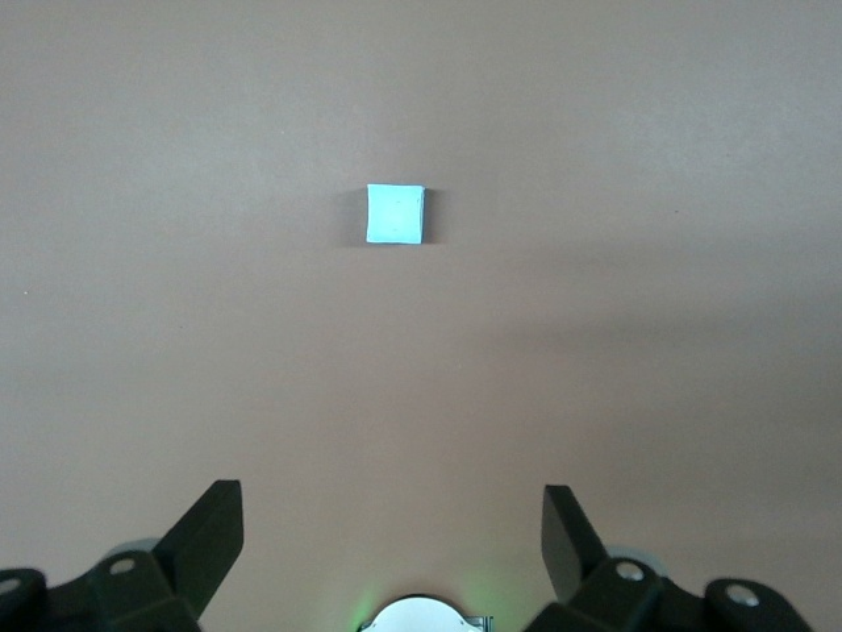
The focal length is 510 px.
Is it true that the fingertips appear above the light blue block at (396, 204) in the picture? No.
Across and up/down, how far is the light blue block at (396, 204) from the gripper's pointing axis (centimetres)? 2.1 cm to the left, 15.2 cm up.
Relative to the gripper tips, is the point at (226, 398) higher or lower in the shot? Higher.
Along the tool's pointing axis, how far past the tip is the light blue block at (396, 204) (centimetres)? Approx. 39.2 cm.
